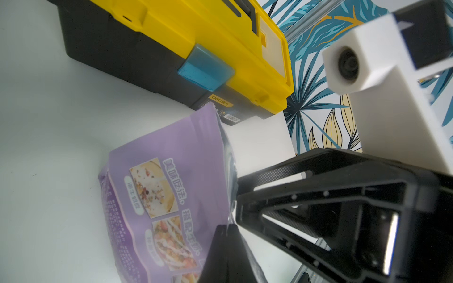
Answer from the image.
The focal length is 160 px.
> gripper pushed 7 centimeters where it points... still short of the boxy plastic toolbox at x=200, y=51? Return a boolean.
True
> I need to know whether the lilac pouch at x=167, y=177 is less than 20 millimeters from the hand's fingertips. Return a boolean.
False
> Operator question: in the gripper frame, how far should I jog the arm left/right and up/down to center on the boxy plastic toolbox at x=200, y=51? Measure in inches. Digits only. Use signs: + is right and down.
(-1.3, -3.6)
